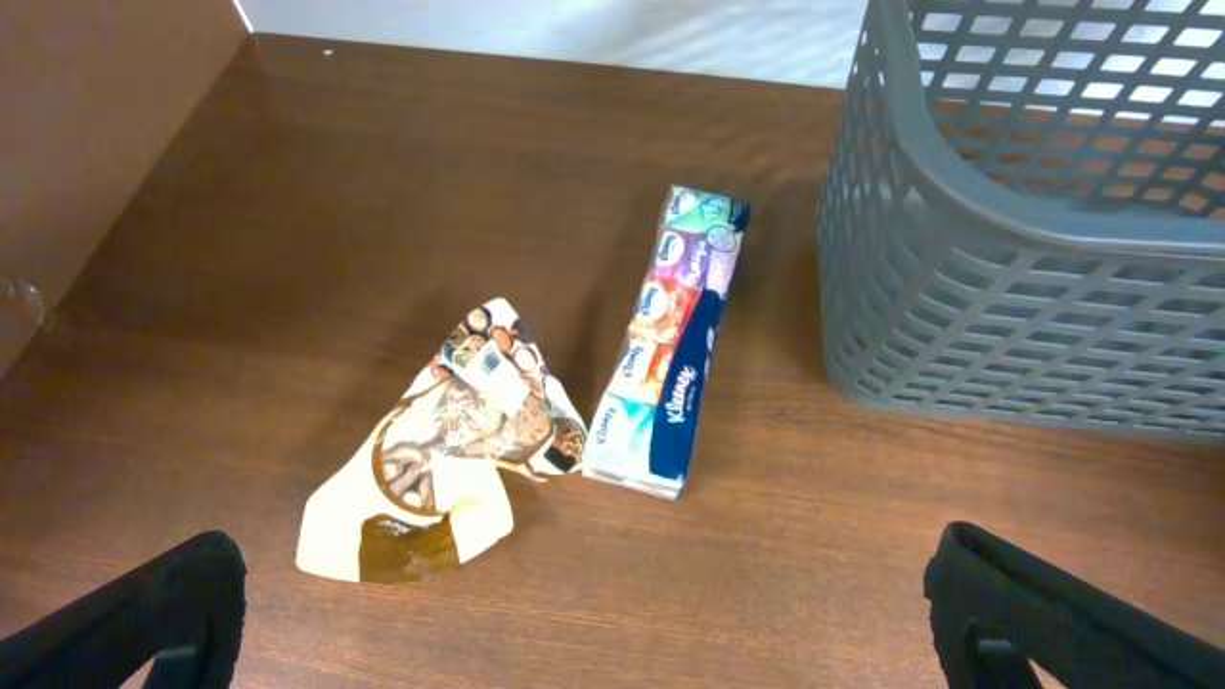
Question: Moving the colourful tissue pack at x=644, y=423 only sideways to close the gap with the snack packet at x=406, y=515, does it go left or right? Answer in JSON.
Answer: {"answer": "left"}

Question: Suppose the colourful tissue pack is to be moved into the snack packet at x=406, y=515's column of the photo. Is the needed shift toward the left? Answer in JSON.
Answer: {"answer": "yes"}

